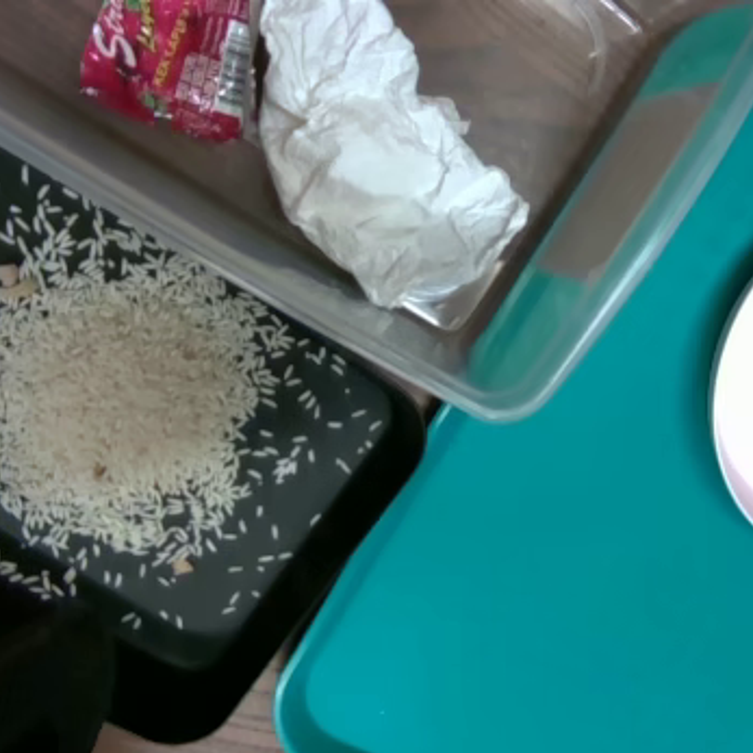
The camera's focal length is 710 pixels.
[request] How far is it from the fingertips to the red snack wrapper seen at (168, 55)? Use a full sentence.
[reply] The red snack wrapper seen at (168, 55) sits 0.249 meters from the gripper's fingertips.
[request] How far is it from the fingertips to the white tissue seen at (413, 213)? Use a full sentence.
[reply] The white tissue seen at (413, 213) sits 0.191 meters from the gripper's fingertips.
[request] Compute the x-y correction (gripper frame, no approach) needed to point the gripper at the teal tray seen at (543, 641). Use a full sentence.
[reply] The alignment correction needed for the teal tray seen at (543, 641) in the tool frame is 0.047 meters right and 0.204 meters down.
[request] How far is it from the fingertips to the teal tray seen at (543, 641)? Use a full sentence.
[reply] The teal tray seen at (543, 641) sits 0.290 meters from the gripper's fingertips.
